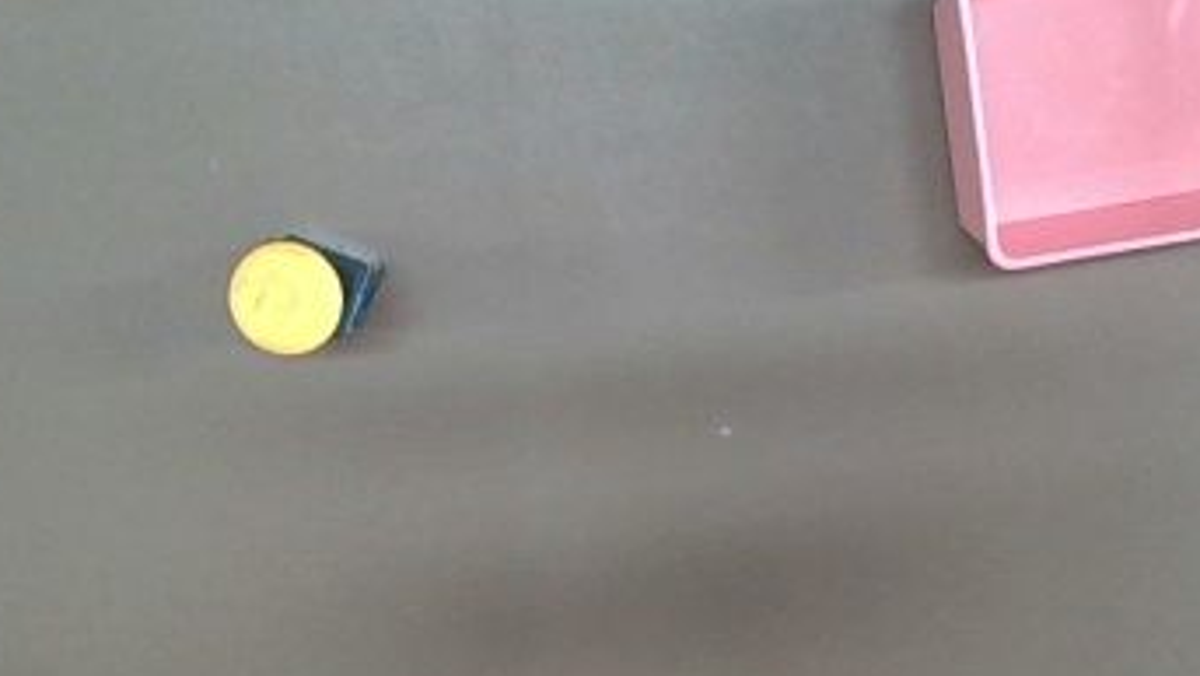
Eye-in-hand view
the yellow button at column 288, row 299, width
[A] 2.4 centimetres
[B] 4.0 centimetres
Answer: [B]
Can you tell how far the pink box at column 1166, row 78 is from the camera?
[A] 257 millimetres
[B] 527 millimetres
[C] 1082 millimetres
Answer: [B]
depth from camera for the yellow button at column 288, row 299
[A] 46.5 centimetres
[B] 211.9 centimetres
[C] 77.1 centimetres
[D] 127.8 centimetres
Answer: [A]
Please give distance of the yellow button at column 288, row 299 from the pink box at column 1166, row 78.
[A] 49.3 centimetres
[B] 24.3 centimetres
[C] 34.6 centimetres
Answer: [C]
